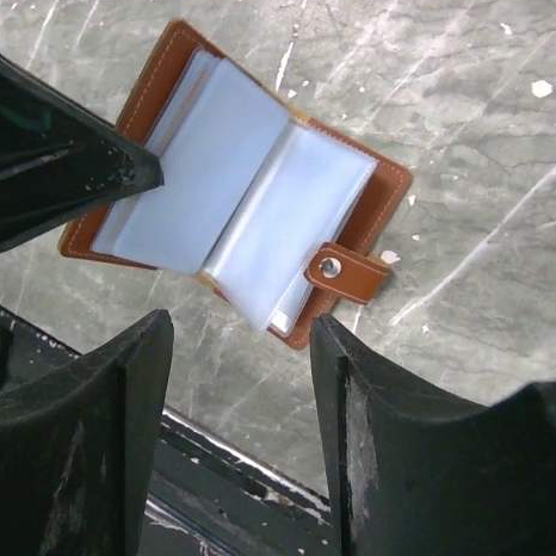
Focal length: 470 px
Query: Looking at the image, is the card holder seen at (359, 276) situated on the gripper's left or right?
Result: right
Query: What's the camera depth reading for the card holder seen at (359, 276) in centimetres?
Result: 21.2
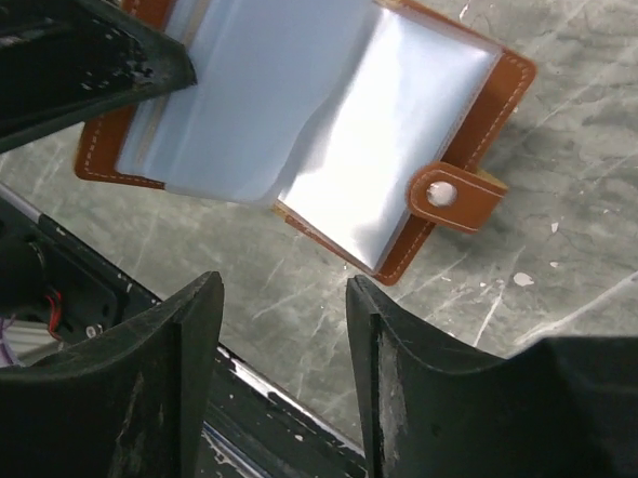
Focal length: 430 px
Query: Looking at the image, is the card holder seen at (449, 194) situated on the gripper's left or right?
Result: right
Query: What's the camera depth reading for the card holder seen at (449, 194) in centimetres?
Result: 15.0
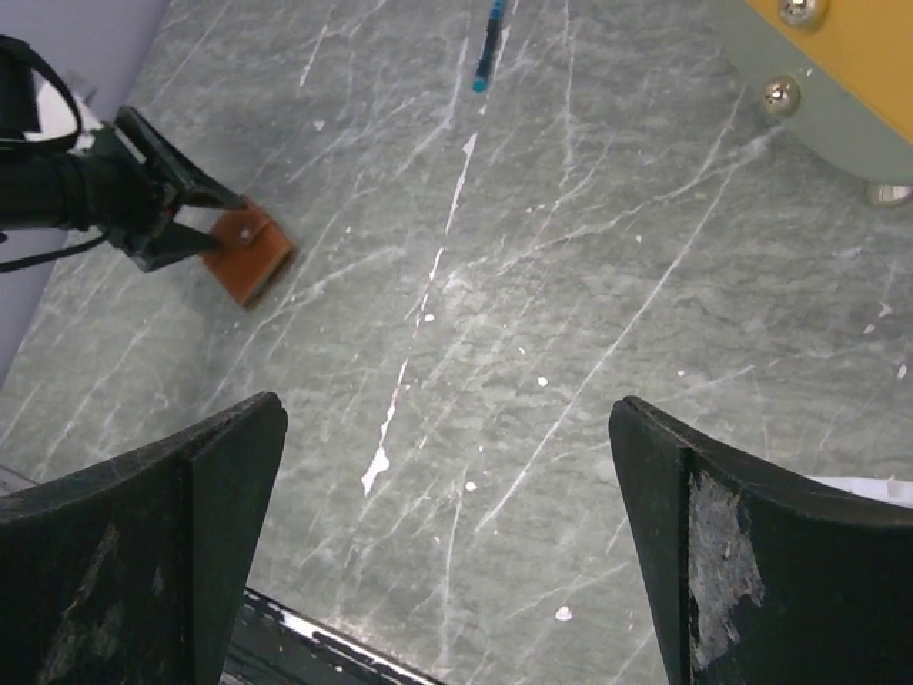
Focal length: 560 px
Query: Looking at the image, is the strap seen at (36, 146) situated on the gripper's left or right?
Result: left
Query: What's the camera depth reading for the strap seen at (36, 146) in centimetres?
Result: 38.8
